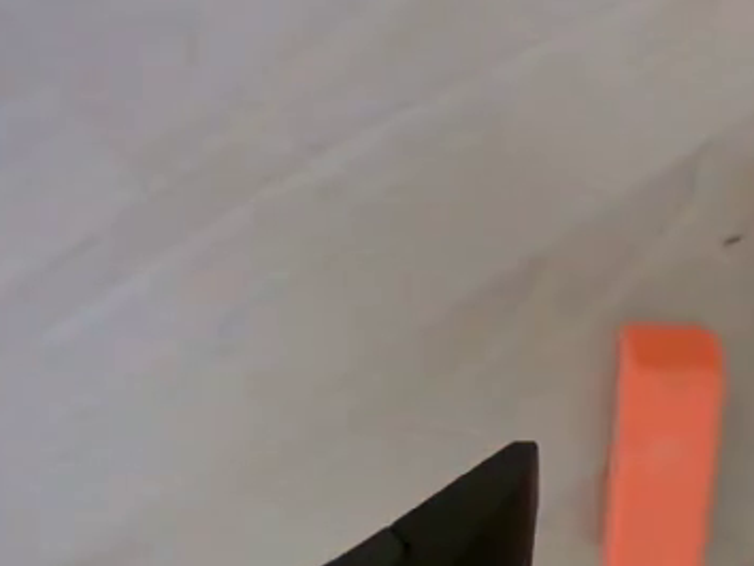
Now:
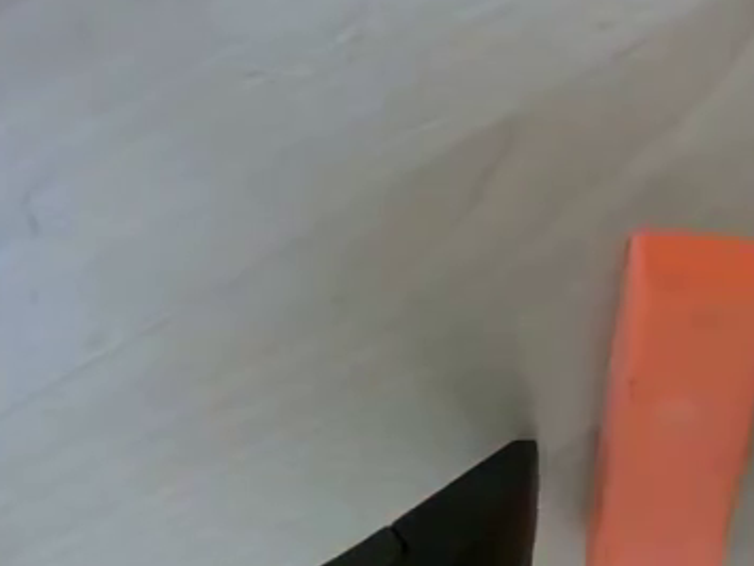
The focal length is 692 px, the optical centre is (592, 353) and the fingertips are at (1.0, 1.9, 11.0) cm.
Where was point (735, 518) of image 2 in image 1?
[712, 525]
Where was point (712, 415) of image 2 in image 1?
[682, 453]
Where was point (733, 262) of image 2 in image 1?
[689, 347]
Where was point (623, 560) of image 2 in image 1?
[626, 561]
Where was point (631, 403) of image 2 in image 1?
[623, 451]
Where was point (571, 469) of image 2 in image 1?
[584, 504]
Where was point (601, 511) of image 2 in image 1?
[609, 531]
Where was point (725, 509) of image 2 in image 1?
[703, 519]
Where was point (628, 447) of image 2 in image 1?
[623, 482]
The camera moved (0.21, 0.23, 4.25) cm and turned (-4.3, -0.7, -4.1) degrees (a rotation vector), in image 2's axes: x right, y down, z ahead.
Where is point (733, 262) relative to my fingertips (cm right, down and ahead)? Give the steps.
Match in image 1: (689, 347)
Lens distortion: small
Corrected for the turn = (689, 347) rotated by (4.3, 0.7, 4.1) degrees = (700, 302)
Shift in y = 302 − 262 = 40 px
Pixels from centre = 302 − 353 = -51 px
Depth = (focal length × move down − pixels from centre × move ahead) ÷ shift = (692 × 0.23 − (-51) × 4.25) ÷ 40 = (159.16 − (-216.75)) ÷ 40 = 375.91 ÷ 40 = 9.4 cm
Right of the camera = (x − centre x) × depth ÷ focal length = (733 − 592) × 9.4 ÷ 692 = 1.9 cm
Down from the camera = (y − centre y) × depth ÷ focal length = (262 − 353) × 9.4 ÷ 692 = -1.2 cm
Offset = (right, down, depth) − fingertips = (1.9, -1.2, 9.4) − (1.0, 1.9, 11.0) = (0.9, -3.1, -1.6) cm
Between the fingers? no
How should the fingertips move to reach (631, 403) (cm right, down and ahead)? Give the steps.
Match in image 1: (623, 451)
Lens distortion: small
Corrected for the turn = (623, 451) rotated by (4.3, 0.7, 4.1) degrees = (626, 401)
Shift in x = 626 − 631 = -5 px, too small to triangulate
Depth by eye ≈ 9.9 cm
Right of the camera = (x − centre x) × depth ÷ focal length = (631 − 592) × 9.9 ÷ 692 = 0.6 cm
Down from the camera = (y − centre y) × depth ÷ focal length = (403 − 353) × 9.9 ÷ 692 = 0.7 cm
Offset = (right, down, depth) − fingertips = (0.6, 0.7, 9.9) − (1.0, 1.9, 11.0) = (-0.4, -1.2, -1.1) cm
Between the fingers? maybe
